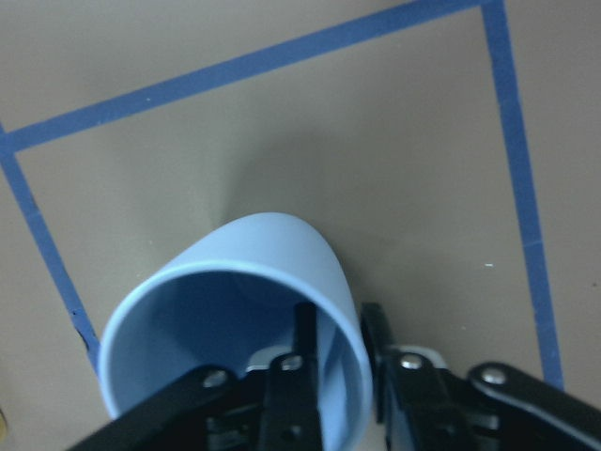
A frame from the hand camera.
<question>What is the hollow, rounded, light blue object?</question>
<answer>The hollow, rounded, light blue object appears to be a cup.</answer>
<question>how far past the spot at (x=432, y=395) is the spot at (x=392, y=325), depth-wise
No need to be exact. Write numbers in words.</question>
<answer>Thirteen centimetres</answer>
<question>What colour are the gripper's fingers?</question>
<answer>The gripper's fingers are black.</answer>
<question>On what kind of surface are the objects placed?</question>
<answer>The objects are on a plain, greyish-beige surface marked with strips of blue tape or blue lines.</answer>
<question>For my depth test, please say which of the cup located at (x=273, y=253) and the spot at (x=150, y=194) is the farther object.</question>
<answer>The spot at (x=150, y=194)</answer>
